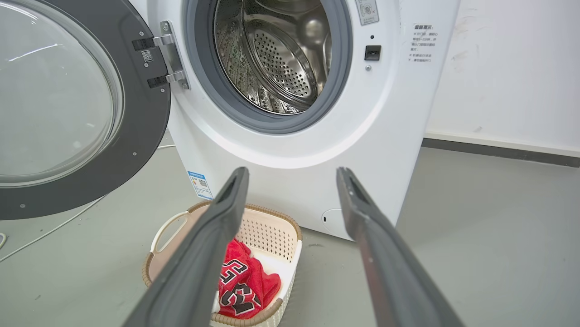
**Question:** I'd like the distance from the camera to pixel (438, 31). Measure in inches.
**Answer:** 11.0in, roughly.

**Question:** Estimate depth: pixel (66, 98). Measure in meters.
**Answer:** Somewhere near 0.376m.

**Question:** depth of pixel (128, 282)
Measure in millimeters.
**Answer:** I'd estimate 568mm.

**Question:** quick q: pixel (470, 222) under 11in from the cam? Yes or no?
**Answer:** No

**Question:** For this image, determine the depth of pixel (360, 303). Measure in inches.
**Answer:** About 19.4in from the camera.

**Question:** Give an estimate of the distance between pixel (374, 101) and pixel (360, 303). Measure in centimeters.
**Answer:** They're about 43.5cm apart.

